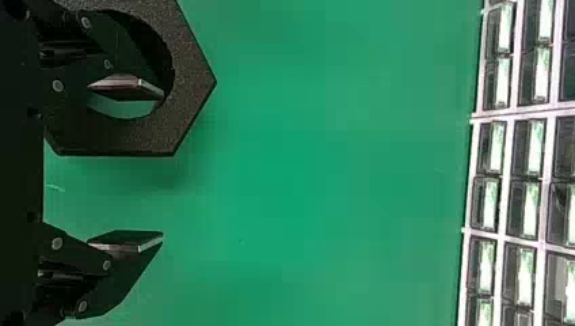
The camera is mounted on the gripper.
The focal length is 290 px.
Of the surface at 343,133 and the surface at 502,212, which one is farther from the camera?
the surface at 502,212
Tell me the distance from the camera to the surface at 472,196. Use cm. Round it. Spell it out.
forty-one centimetres
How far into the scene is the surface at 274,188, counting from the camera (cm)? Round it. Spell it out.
twenty-five centimetres
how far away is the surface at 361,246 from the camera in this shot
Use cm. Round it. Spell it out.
thirty-one centimetres
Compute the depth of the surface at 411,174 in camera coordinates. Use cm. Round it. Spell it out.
thirty-six centimetres
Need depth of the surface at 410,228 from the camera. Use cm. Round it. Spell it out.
thirty-six centimetres
